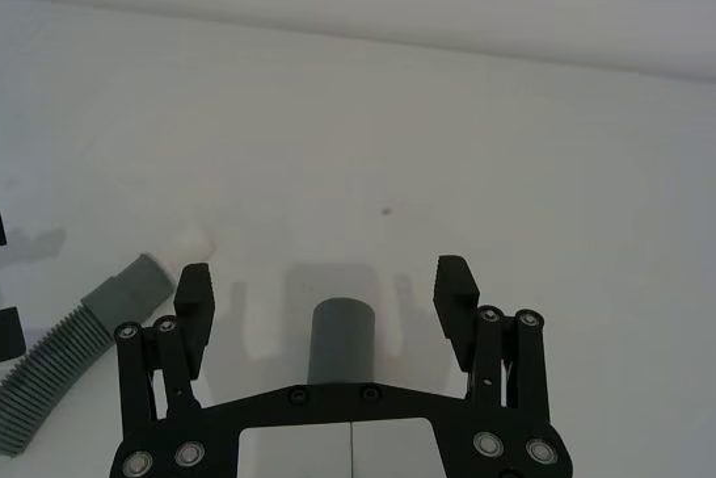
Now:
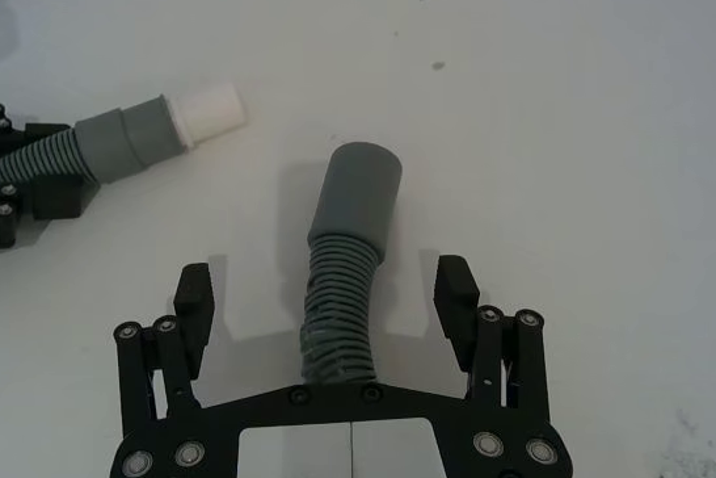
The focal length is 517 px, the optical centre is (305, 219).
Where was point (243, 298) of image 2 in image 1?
hidden
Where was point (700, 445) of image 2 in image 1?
out of view
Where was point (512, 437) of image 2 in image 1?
on the gripper
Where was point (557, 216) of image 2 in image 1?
hidden
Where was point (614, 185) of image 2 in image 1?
hidden
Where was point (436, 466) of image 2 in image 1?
on the gripper
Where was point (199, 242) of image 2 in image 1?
hidden
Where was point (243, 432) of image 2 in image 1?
on the gripper
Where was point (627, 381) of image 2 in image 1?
out of view
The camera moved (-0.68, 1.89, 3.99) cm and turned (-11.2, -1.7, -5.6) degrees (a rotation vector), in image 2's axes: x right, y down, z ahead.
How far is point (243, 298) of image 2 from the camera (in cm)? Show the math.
Same point in image 1: hidden, so can't triangulate
Estimated depth ≈ 16.9 cm
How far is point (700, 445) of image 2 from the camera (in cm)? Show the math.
Same point in image 1: out of view, so can't triangulate
Estimated depth ≈ 13.8 cm
